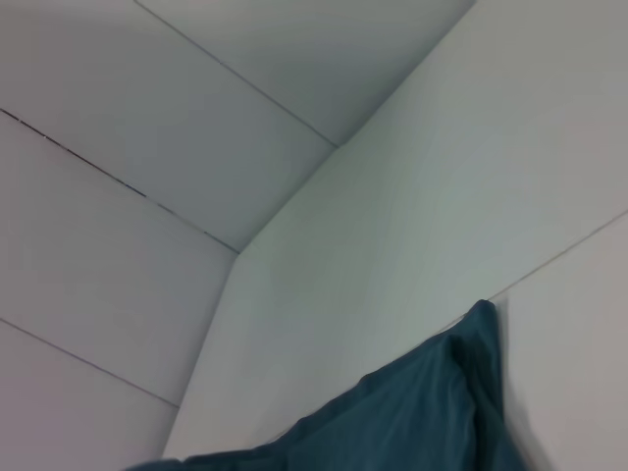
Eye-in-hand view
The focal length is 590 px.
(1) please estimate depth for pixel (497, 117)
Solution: ~62.7 cm.
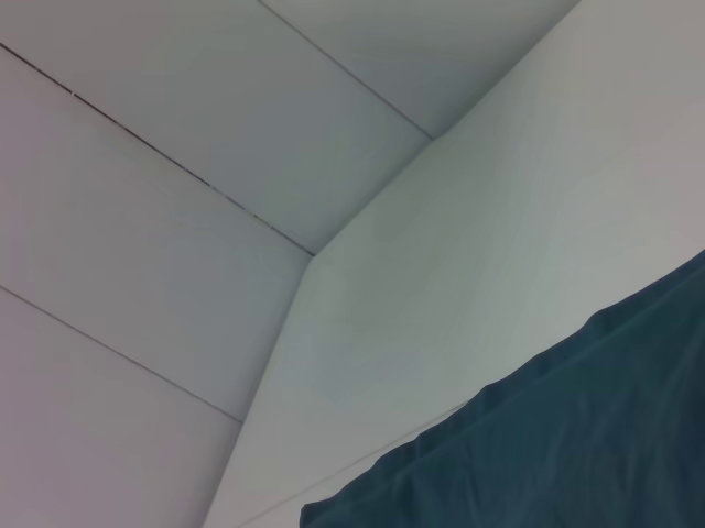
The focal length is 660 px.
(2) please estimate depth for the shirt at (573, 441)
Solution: ~41.6 cm.
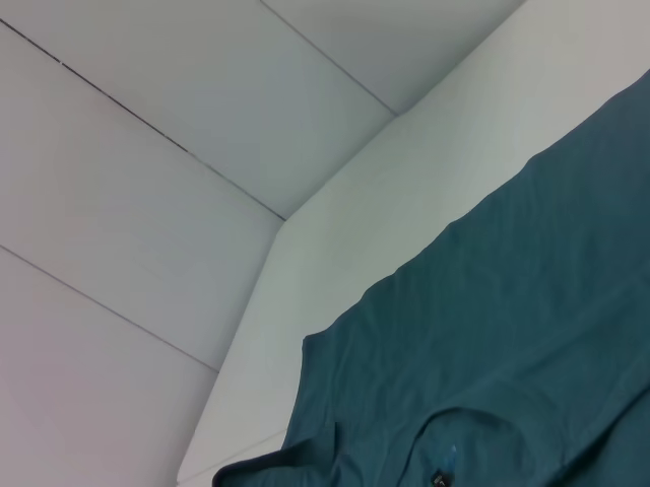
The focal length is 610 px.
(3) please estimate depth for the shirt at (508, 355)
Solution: ~46.5 cm.
